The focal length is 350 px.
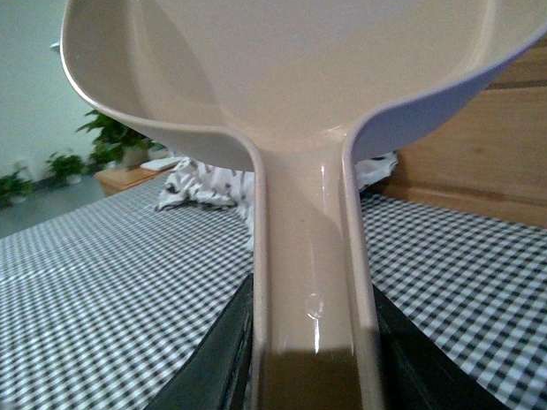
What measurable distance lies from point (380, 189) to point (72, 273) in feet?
2.54

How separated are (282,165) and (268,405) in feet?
0.22

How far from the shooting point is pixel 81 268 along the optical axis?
834mm

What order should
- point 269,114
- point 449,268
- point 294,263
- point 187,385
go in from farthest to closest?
point 449,268 → point 269,114 → point 294,263 → point 187,385

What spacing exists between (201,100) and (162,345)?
1.512 feet

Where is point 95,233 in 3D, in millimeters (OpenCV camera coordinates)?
(-520, 84, 1029)

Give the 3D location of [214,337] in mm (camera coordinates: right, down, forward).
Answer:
(-12, 27, 72)

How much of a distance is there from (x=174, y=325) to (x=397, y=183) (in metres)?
0.60

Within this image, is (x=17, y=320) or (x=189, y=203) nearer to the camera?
(x=17, y=320)

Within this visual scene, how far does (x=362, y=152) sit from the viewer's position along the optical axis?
0.12 metres

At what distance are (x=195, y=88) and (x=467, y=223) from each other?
0.68m

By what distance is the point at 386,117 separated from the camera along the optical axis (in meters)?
0.10

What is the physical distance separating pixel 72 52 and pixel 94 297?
0.66 metres

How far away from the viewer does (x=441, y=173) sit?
2.498 feet

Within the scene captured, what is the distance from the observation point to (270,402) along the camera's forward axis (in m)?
0.08

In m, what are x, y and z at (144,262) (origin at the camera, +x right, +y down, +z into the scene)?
(-0.293, 0.132, 0.798)

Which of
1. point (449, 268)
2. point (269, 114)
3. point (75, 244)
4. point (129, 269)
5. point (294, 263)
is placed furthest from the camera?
point (75, 244)

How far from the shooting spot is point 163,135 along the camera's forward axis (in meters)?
0.12

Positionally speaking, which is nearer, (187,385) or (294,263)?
(187,385)

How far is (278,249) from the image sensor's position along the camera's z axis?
3.82 inches

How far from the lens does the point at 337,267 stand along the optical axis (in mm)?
94

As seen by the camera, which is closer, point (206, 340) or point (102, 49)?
point (206, 340)

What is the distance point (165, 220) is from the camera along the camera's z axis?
1.01 meters
